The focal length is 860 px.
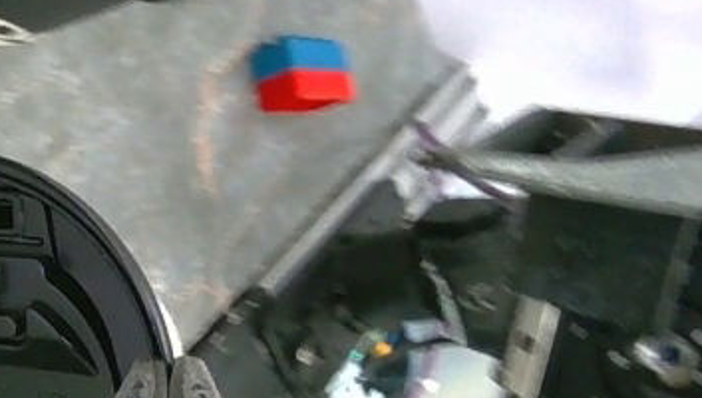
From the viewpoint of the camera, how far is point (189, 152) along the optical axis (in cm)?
49.1

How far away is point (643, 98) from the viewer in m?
0.788

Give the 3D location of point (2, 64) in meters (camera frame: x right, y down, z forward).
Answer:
(-0.166, -0.065, 0.393)

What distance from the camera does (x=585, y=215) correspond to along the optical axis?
285 millimetres

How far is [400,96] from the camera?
0.718m

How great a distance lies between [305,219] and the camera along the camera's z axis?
0.575 m

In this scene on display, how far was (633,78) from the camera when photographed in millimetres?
781

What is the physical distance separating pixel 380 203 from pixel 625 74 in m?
0.269

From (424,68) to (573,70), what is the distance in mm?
132

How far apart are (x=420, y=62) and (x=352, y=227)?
210 mm

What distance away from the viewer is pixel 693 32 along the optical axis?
0.746 meters

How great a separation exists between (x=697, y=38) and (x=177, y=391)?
0.707 meters

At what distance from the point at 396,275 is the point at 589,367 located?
0.253 meters

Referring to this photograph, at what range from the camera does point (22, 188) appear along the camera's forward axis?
149mm

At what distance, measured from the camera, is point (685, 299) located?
282mm

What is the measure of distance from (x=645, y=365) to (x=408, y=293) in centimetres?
26.5

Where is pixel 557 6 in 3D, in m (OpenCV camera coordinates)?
(0.165, -0.158, 0.776)

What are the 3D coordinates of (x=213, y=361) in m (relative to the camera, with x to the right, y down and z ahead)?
(-0.077, 0.091, 0.472)
